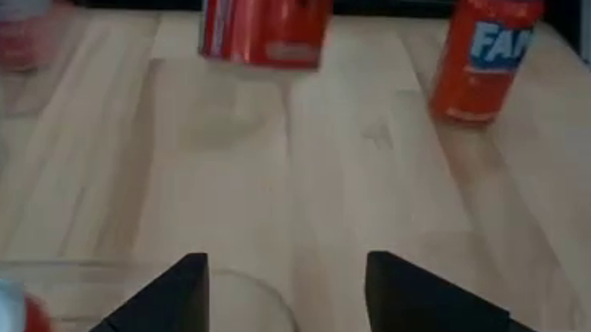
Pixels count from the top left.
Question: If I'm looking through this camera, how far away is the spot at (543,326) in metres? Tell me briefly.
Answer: Looks like 0.343 m.

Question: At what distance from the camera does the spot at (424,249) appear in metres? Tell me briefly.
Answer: About 0.383 m.

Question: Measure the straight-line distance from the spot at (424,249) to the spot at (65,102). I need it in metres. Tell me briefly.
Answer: Around 0.346 m.

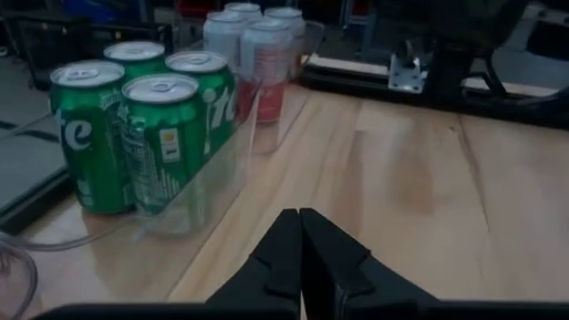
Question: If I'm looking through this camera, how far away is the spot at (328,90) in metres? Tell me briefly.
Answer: Looks like 0.606 m.

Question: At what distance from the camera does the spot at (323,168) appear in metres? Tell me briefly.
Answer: About 0.408 m.

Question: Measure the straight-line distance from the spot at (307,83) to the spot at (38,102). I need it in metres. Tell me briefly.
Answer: Around 2.664 m.

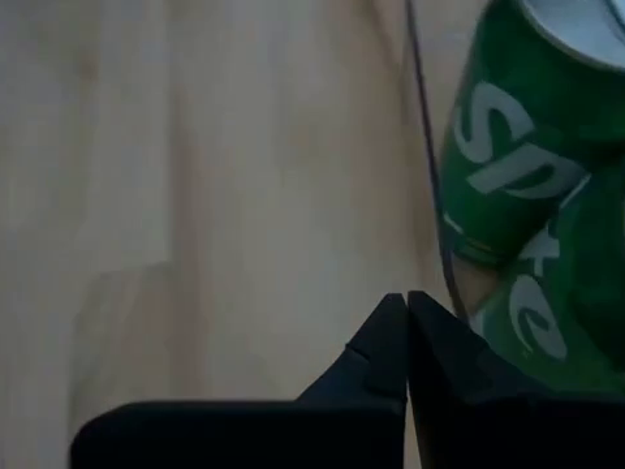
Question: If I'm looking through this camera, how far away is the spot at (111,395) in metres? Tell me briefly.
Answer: Looks like 0.196 m.

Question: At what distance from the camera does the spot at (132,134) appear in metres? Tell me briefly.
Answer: About 0.256 m.

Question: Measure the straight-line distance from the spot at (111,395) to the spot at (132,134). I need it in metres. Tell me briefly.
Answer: Around 0.143 m.

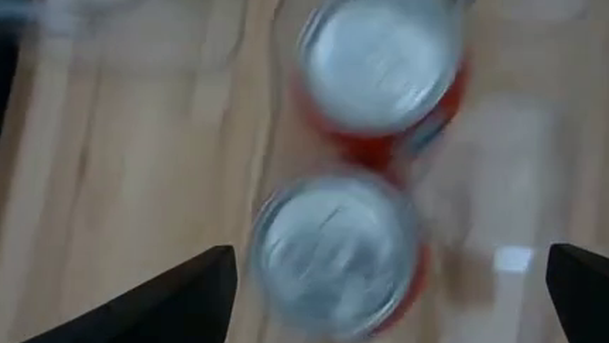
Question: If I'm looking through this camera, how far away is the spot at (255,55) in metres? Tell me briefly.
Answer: Looks like 0.304 m.

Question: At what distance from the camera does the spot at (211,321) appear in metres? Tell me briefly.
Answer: About 0.093 m.

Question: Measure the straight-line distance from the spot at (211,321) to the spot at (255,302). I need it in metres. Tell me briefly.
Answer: Around 0.193 m.

